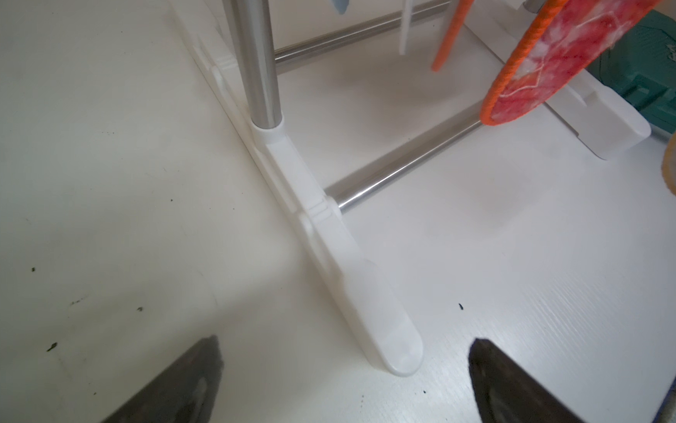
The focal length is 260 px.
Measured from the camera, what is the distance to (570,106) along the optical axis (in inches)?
12.24

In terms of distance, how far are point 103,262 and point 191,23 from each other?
208mm

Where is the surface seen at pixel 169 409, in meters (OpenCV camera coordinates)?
(-0.045, 0.050, 0.072)

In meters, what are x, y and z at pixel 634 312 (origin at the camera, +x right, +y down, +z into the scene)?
(0.283, 0.090, 0.238)

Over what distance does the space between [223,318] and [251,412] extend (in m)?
0.061

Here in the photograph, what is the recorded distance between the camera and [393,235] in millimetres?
237

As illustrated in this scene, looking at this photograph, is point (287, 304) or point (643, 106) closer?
point (287, 304)

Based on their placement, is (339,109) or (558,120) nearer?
(339,109)

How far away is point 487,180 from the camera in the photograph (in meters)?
0.274

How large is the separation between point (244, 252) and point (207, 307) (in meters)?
0.045

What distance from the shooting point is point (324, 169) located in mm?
253

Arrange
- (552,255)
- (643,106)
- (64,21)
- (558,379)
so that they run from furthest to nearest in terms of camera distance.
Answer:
1. (643,106)
2. (64,21)
3. (552,255)
4. (558,379)

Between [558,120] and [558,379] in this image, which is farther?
[558,120]

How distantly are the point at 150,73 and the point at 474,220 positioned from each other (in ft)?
1.176

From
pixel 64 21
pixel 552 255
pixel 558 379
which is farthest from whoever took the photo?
pixel 64 21

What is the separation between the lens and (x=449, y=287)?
0.739 ft

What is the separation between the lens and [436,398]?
0.193 m

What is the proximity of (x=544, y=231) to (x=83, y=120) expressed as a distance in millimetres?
454

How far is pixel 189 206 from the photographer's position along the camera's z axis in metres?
0.223

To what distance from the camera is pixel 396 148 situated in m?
0.274

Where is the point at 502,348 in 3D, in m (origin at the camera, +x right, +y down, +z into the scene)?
(0.136, 0.106, 0.212)

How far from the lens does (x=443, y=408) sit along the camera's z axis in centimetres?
19.1

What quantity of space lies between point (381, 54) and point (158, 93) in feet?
0.842
